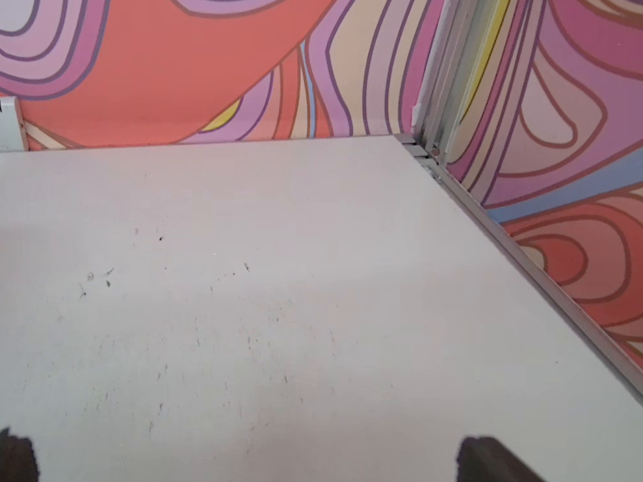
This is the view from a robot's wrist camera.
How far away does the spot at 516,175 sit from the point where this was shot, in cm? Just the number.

45.9

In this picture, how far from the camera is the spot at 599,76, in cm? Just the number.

36.4

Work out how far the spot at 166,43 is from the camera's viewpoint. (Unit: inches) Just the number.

16.3

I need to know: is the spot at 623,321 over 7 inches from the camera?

Yep

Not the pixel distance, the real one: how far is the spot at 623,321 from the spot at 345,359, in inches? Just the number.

9.4

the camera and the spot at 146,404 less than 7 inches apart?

Nope

